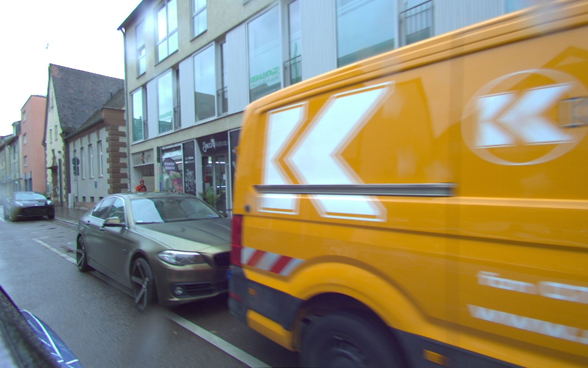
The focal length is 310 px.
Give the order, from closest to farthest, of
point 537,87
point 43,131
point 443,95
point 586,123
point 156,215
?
point 586,123 → point 537,87 → point 443,95 → point 156,215 → point 43,131

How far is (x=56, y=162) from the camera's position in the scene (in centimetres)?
2701

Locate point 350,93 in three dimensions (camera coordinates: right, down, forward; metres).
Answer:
(0.37, -0.53, 1.86)

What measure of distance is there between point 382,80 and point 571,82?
817 millimetres

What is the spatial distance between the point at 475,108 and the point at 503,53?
26cm

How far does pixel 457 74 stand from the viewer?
1.55 meters

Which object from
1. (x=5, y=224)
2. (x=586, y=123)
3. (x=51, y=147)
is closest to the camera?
(x=586, y=123)

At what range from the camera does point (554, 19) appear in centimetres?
131

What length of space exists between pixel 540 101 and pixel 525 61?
7.9 inches

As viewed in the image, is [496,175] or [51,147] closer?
[496,175]

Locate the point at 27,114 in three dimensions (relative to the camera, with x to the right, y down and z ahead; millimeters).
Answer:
(-31483, -7991, 36738)

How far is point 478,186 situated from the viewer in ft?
4.62

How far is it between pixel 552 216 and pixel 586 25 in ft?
2.53

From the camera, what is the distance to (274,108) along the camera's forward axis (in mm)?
2456

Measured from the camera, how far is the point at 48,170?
29.7m

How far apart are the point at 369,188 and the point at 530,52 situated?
37.7 inches

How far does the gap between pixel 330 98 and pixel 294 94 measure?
0.46 meters

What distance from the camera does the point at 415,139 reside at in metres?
1.59

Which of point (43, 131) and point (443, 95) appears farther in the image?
point (43, 131)

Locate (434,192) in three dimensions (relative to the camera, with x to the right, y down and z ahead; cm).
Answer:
(70, 5, 148)

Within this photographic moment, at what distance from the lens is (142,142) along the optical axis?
14.9m

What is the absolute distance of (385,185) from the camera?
5.36 ft

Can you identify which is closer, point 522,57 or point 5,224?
point 522,57
